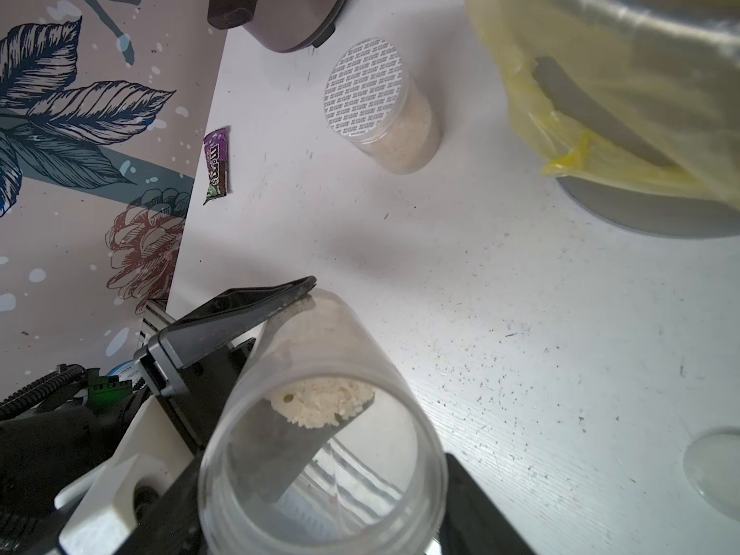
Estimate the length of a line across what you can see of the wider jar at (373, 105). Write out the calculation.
Actual size: about 13.7 cm
Edges: (343, 55), (414, 171)
Size in the image = sqrt((414 - 343)^2 + (171 - 55)^2) = 136 px
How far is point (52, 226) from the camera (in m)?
0.560
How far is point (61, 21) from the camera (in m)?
0.495
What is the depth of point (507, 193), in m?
0.338
